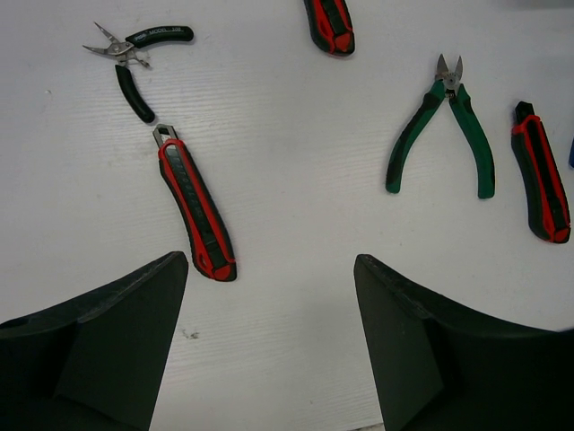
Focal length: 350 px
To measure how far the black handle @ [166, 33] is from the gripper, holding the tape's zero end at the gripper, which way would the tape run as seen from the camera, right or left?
Left.
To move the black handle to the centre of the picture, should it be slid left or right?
Right.
